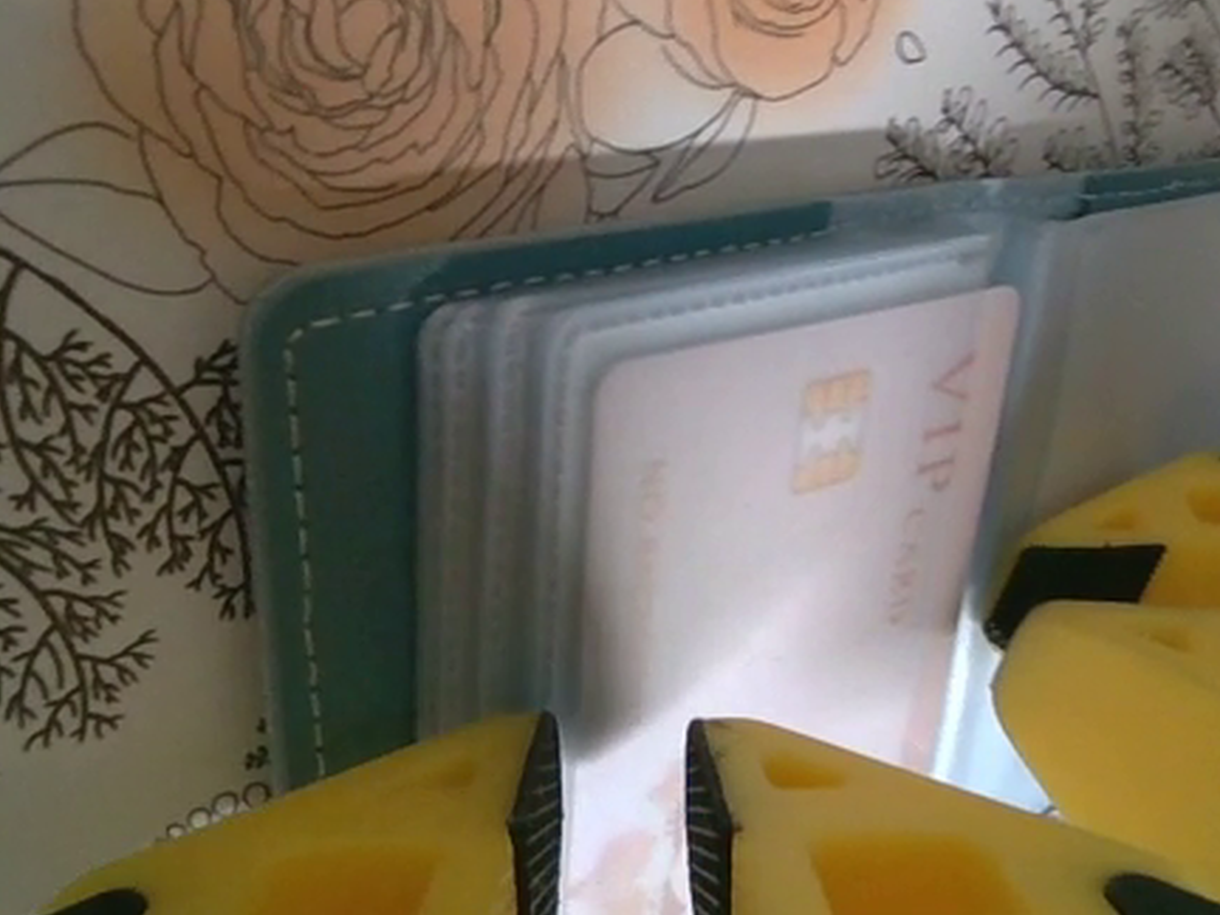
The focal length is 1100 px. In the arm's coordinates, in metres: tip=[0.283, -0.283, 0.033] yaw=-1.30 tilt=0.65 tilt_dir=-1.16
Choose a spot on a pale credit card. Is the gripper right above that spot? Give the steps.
Pale credit card: pixel (786, 481)
Spot straight below the gripper: (589, 732)
Offset right in the picture ≈ 0.023 m
Offset up in the picture ≈ 0.018 m
Picture right, in the arm's axes = (cos(yaw), sin(yaw)) = (cos(-1.30), sin(-1.30)) = (0.267, -0.964)
Picture up, in the arm's axes = (-sin(yaw), cos(yaw)) = (0.964, 0.267)
Move = offset right × picture right + offset up × picture up = 0.023 × (0.267, -0.964) + 0.018 × (0.964, 0.267) = (0.023, -0.017) m
Goal = tip + move = (0.283, -0.283) + (0.023, -0.017) = (0.306, -0.300) m
Distance to move = √(0.023² + (-0.017)²) = 0.029 m
Lined up (within 0.02 m)? 0.029 ≥ 0.02, so no
